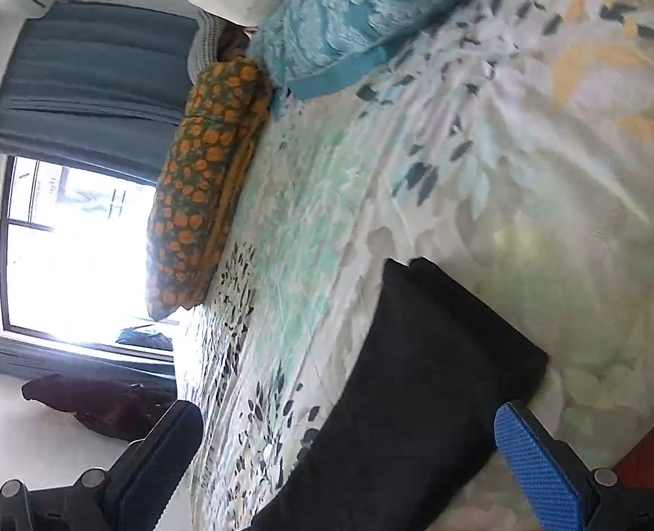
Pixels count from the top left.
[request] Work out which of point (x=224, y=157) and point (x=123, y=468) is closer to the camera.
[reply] Point (x=123, y=468)
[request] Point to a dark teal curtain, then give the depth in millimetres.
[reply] (x=93, y=73), 1774mm
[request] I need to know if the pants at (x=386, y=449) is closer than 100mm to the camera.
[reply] No
